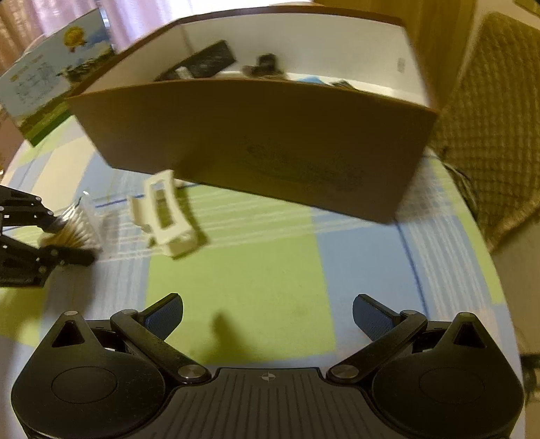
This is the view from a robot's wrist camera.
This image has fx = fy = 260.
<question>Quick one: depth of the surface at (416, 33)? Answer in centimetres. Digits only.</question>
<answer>49.4</answer>
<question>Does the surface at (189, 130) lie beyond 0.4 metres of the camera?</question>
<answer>Nope</answer>
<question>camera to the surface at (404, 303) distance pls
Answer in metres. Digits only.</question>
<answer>0.174</answer>
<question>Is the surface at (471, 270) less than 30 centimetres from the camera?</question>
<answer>Yep</answer>
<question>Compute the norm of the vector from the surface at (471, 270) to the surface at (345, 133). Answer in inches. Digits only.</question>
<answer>6.5</answer>
